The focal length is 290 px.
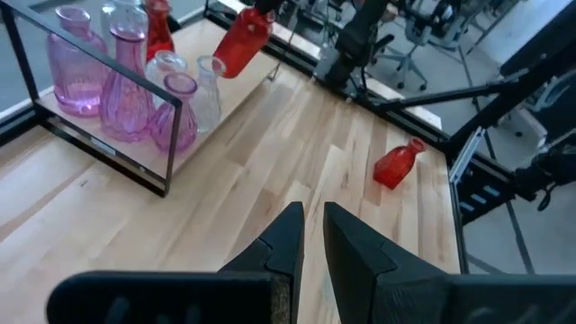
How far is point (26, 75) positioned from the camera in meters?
0.35

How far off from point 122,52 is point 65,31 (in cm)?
5.1

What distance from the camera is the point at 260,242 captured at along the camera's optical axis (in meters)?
0.07

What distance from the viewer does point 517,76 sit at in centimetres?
62.5

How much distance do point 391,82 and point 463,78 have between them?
1.60 meters

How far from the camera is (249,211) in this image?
1.475ft

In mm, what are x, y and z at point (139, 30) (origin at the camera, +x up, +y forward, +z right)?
(148, 318, -166)

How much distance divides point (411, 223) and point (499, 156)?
3.15 m

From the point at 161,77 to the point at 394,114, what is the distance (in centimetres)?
59.7

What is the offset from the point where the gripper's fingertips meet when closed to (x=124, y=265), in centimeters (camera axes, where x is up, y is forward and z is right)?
(-9.9, 23.1, -20.5)

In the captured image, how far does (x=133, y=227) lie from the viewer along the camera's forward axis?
37.0cm

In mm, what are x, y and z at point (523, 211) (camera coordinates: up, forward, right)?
(-418, 2541, 2060)

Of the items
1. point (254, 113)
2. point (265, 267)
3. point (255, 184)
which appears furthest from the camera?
point (254, 113)

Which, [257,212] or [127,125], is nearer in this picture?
[127,125]

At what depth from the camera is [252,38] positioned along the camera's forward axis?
41.7 centimetres

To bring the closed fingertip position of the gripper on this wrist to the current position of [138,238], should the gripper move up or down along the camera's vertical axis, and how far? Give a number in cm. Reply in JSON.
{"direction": "down", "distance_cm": 7.4}

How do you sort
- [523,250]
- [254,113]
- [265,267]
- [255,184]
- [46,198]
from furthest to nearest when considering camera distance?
[523,250] → [254,113] → [255,184] → [46,198] → [265,267]

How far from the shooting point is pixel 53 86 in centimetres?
37.6

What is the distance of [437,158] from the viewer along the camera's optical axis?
76.7 cm

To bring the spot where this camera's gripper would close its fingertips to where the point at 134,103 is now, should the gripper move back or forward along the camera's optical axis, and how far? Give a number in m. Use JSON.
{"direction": "forward", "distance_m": 0.249}

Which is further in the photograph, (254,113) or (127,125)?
(254,113)

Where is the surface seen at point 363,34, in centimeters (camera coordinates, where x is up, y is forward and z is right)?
(28.8, 64.4, 16.3)

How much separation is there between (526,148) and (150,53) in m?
4.24

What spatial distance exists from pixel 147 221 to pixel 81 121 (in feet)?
0.52

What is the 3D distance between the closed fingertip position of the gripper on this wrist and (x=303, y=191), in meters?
0.41

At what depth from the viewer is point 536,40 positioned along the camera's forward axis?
159.59 inches

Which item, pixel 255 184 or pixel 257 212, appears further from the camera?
pixel 255 184
